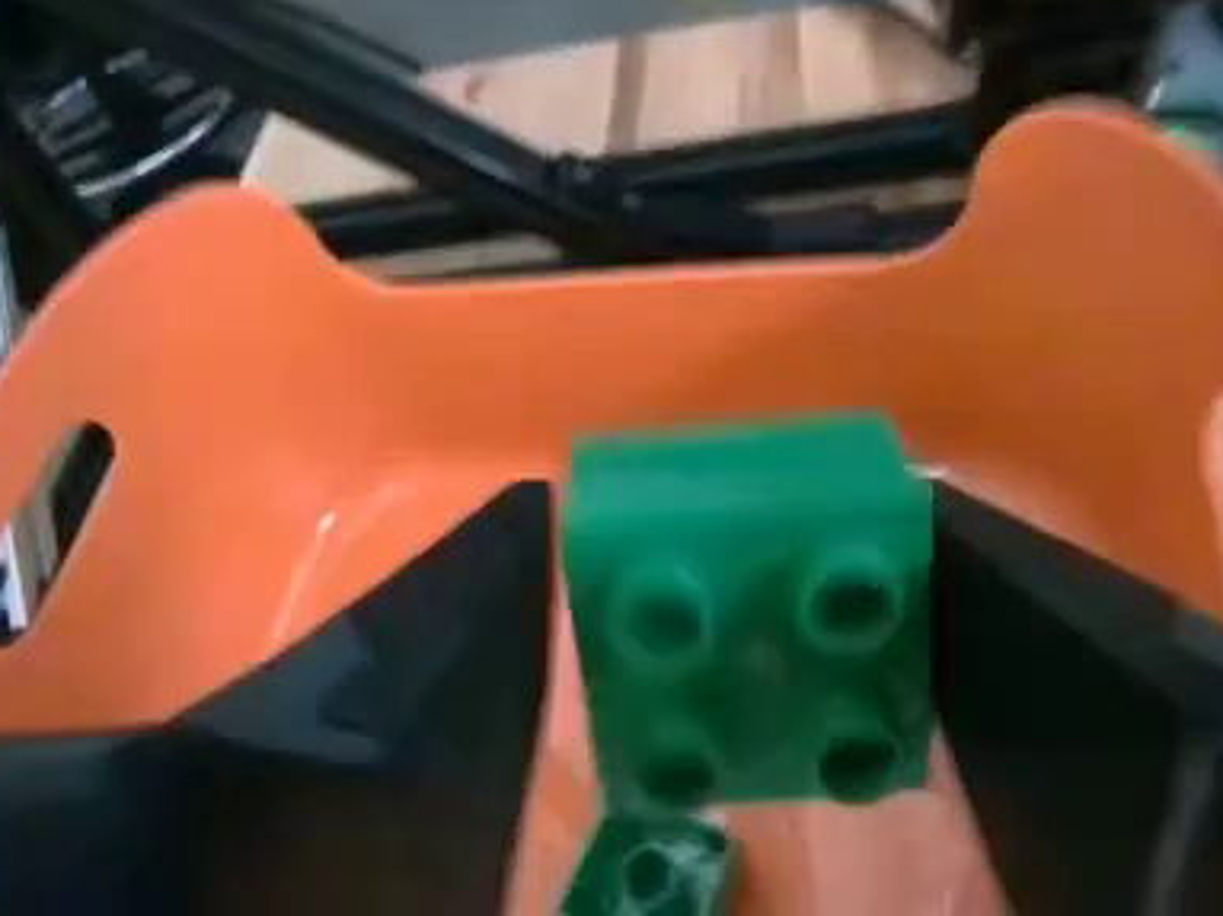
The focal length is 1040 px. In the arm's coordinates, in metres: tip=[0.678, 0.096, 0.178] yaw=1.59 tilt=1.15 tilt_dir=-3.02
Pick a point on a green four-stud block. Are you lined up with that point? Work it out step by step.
Green four-stud block: at (752, 604)
Going straight down, the gripper lands at: (742, 518)
Gap right in the image: about 0.001 m
Gap up in the image: about -0.016 m
Image right, in the arm's axes = (cos(yaw), sin(yaw)) = (cos(1.59), sin(1.59)) = (-0.019, 1.000)
Image up, in the arm's axes = (-sin(yaw), cos(yaw)) = (-1.000, -0.019)
Move = gap right * image right + gap up * image up = 0.001 * (-0.019, 1.000) + (-0.016) * (-1.000, -0.019) = (0.016, 0.001) m
Goal = tip + move = (0.678, 0.096) + (0.016, 0.001) = (0.694, 0.097) m
Distance to move = sqrt(0.016^2 + 0.001^2) = 0.016 m
Lined up (within 0.02 m)? 0.016 < 0.02, so yes
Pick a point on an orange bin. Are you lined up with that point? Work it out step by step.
Orange bin: at (212, 375)
Going straight down, the gripper lands at: (742, 518)
Gap right in the image: about -0.155 m
Gap up in the image: about 0.132 m
Image right, in the arm's axes = (cos(yaw), sin(yaw)) = (cos(1.59), sin(1.59)) = (-0.019, 1.000)
Image up, in the arm's axes = (-sin(yaw), cos(yaw)) = (-1.000, -0.019)
Move = gap right * image right + gap up * image up = -0.155 * (-0.019, 1.000) + 0.132 * (-1.000, -0.019) = (-0.129, -0.158) m
Goal = tip + move = (0.678, 0.096) + (-0.129, -0.158) = (0.549, -0.062) m
Distance to move = sqrt((-0.129)^2 + (-0.158)^2) = 0.204 m
Lined up (within 0.02 m)? 0.204 >= 0.02, so no
